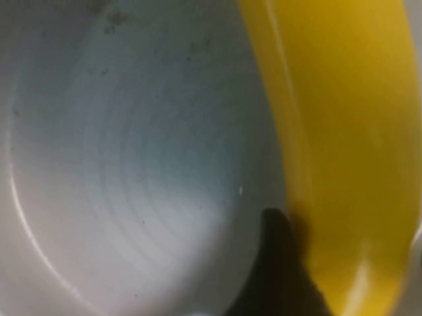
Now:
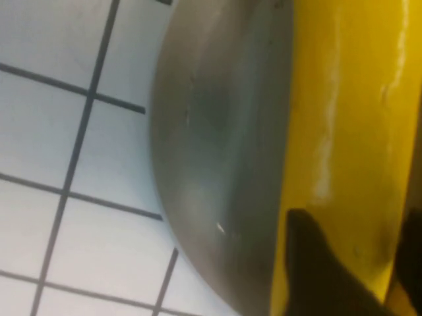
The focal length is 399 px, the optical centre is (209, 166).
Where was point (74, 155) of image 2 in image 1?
out of view
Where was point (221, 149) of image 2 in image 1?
[104, 179]
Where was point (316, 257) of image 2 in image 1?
on the gripper
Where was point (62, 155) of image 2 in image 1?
out of view
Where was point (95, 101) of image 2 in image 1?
out of view
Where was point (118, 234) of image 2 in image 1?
out of view
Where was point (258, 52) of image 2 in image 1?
[156, 80]
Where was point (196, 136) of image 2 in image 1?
[76, 162]
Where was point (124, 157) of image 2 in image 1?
out of view
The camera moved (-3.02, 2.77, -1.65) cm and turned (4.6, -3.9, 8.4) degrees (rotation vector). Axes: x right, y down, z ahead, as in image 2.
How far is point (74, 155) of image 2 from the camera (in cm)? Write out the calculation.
Match in image 1: out of view, so can't triangulate
Estimated depth ≈ 15.6 cm
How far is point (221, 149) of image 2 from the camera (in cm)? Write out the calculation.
Match in image 1: (104, 179)
Lens distortion: small
Corrected for the turn = (104, 179) rotated by (-4.6, 3.9, -8.4) degrees = (137, 224)
Disparity in x = 137 - 221 = -84 px
Pixels from centre = 137 - 209 = -72 px
Depth = (focal length · move right - pixels from centre · move ahead) / disparity = (399 · (-3.02) - (-72) · (-1.65)) / (-84) = (-1204.98 - 118.8) / (-84) = -1323.78 / (-84) = 15.8 cm
